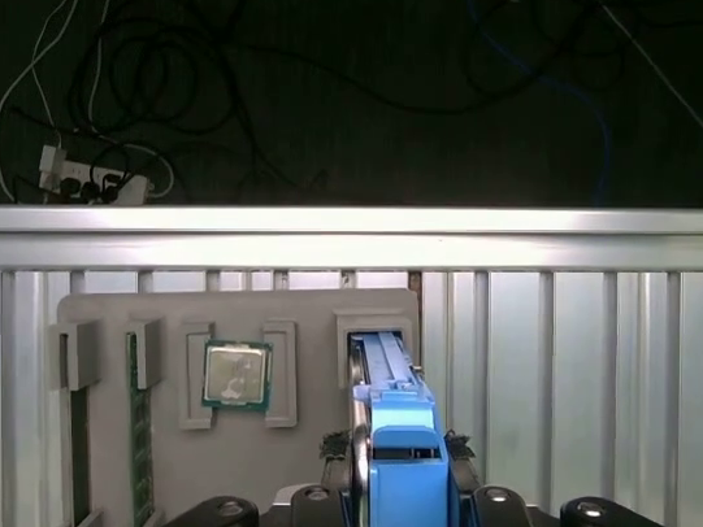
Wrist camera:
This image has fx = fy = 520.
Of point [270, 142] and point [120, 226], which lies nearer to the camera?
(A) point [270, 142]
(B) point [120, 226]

B

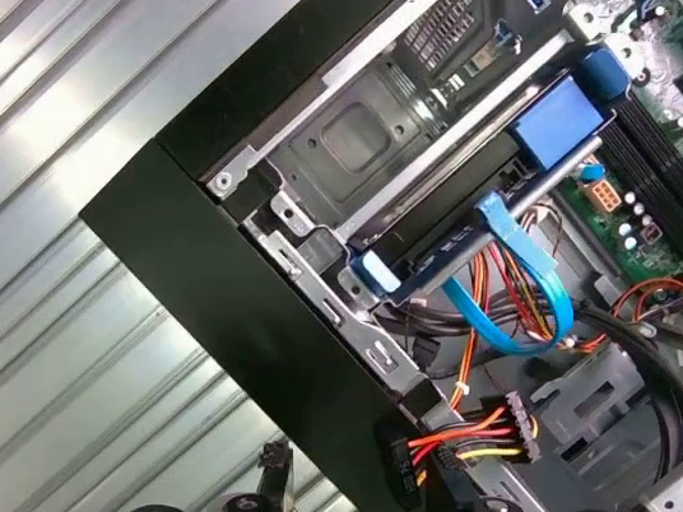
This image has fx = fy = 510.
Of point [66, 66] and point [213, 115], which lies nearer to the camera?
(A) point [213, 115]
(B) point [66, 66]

A

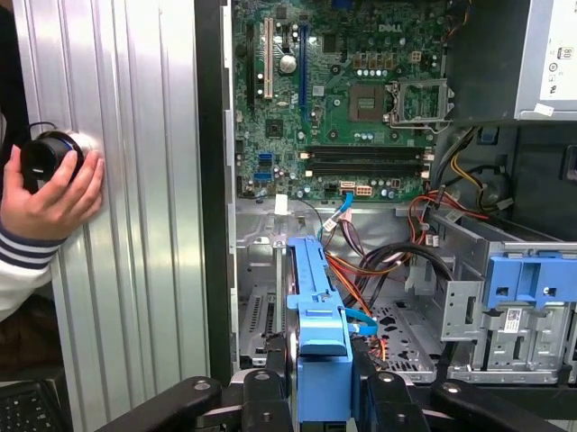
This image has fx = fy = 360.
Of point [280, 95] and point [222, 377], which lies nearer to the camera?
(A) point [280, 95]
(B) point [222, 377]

B

